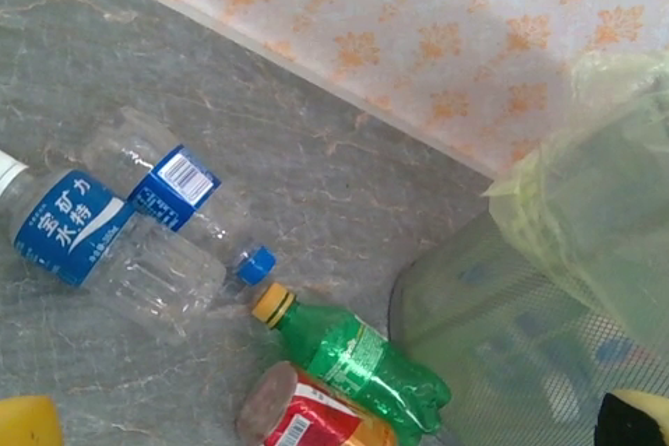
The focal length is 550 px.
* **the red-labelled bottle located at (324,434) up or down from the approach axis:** down
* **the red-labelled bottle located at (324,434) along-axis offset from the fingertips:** 18.0 cm
